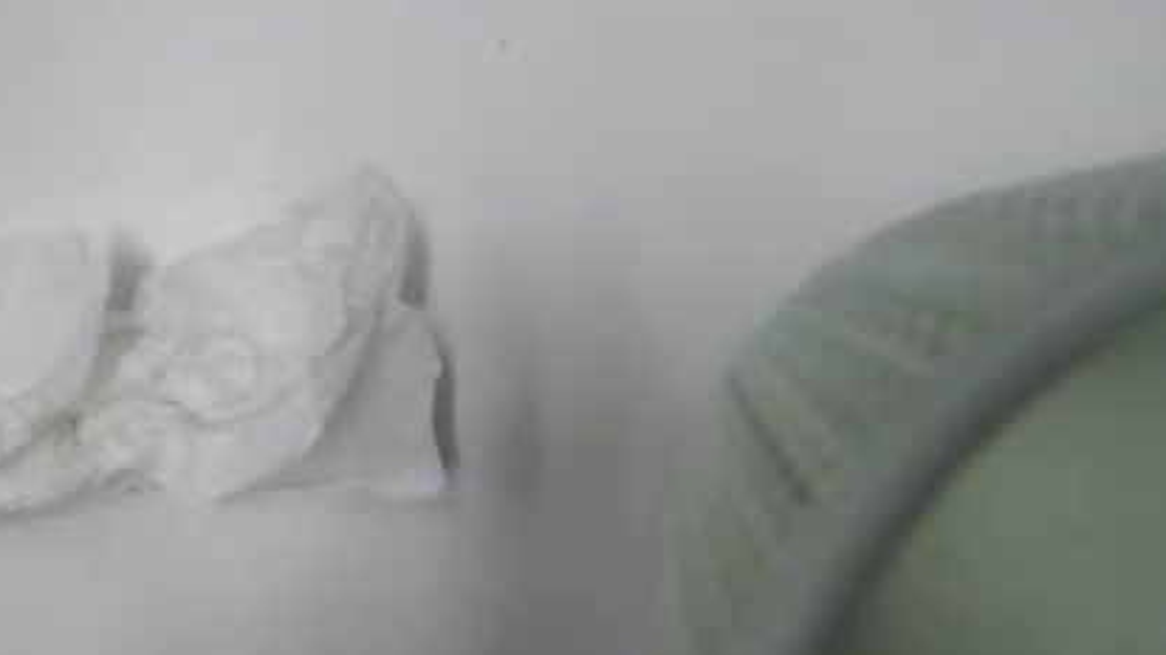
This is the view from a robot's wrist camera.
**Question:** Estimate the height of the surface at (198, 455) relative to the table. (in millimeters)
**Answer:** 18 millimetres

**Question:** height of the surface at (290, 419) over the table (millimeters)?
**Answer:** 27 millimetres

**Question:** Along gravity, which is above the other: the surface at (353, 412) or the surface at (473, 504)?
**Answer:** The surface at (353, 412)

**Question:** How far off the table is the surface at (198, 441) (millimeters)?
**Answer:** 18 millimetres

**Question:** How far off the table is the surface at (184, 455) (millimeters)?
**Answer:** 17 millimetres

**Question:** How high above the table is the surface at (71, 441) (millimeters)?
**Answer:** 17 millimetres

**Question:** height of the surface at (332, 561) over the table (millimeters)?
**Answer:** 0 millimetres

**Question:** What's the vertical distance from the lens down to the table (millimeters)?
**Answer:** 217 millimetres

